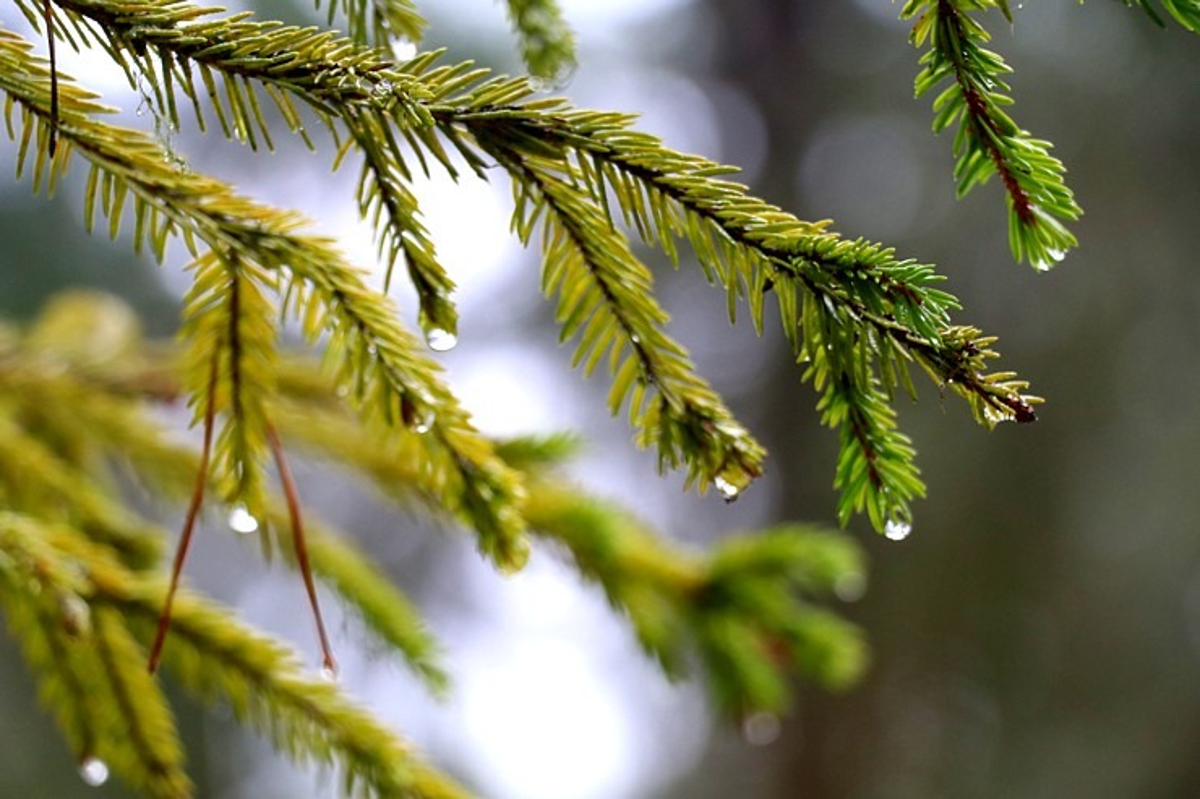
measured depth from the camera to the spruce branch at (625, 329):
26.0 cm
